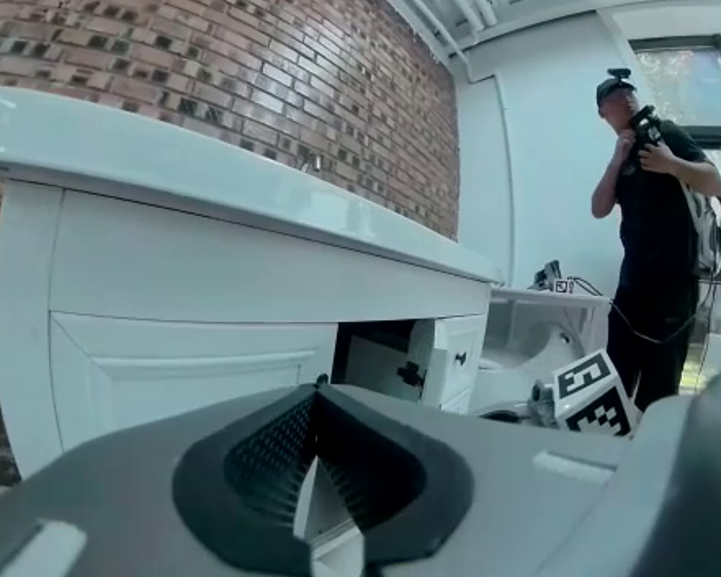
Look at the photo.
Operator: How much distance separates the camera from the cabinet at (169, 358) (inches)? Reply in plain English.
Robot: The cabinet at (169, 358) has a depth from the camera of 6.5 inches.
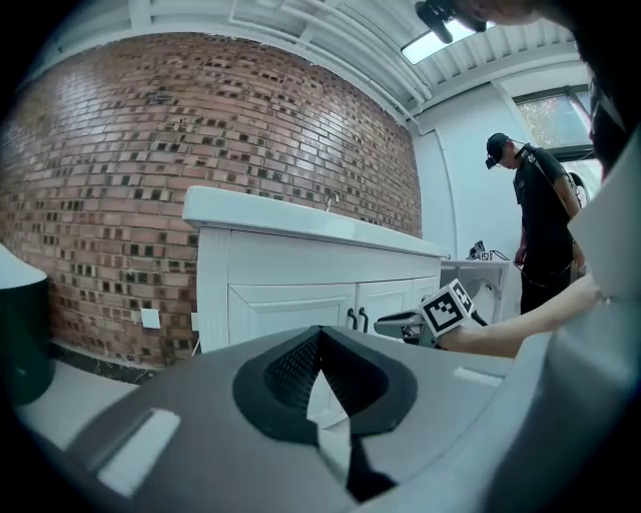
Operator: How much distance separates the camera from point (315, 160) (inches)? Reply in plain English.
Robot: Point (315, 160) has a depth from the camera of 33.4 inches.
